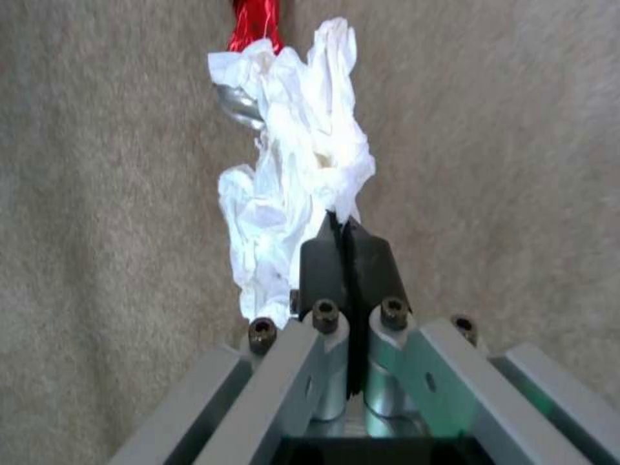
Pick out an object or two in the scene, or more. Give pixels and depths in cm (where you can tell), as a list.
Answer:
- crushed red can (255,22): 19.4 cm
- tissue (298,174)

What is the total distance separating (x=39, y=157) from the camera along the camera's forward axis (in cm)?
32.1

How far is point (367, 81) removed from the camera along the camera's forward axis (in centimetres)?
22.1

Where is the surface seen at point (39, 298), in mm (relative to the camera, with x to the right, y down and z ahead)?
(-328, 58, 378)

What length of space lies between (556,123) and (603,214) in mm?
57

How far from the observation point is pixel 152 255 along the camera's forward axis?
314 mm

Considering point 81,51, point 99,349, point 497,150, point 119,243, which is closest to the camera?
point 497,150

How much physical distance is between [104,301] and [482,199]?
1.253 feet

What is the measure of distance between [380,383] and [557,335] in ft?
0.702

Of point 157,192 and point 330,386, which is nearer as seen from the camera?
point 330,386

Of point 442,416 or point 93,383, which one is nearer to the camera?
point 442,416

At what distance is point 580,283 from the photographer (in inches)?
8.60

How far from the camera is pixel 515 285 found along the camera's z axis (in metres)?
0.230

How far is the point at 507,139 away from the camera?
8.18 inches

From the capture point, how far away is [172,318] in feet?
1.080

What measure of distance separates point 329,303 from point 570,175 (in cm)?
20.2

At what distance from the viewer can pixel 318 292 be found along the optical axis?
104mm

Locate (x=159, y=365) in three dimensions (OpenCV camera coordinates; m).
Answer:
(-0.170, 0.110, 0.351)
